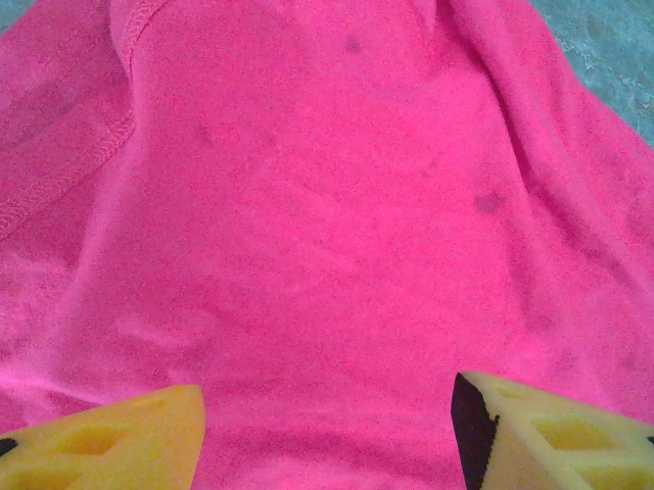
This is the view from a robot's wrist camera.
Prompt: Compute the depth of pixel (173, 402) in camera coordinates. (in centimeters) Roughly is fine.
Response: About 8cm.

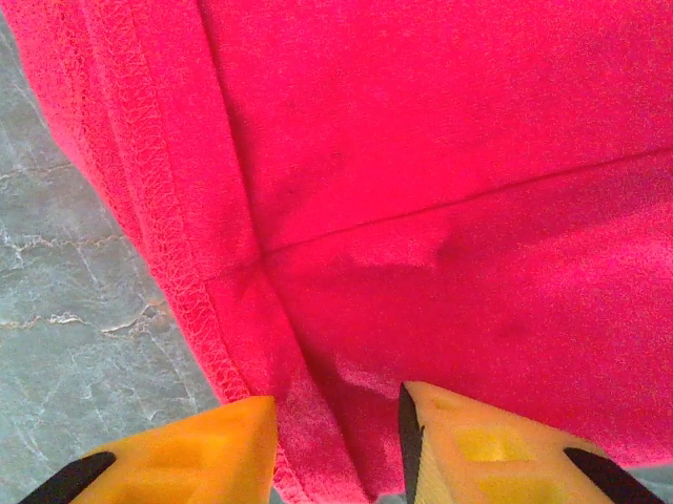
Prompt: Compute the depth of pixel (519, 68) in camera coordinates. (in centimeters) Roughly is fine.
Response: About 9cm.

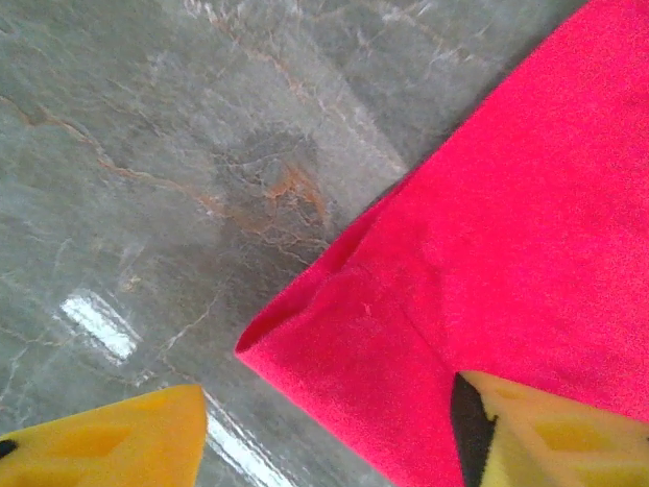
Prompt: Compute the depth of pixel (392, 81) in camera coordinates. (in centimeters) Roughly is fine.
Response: About 11cm.

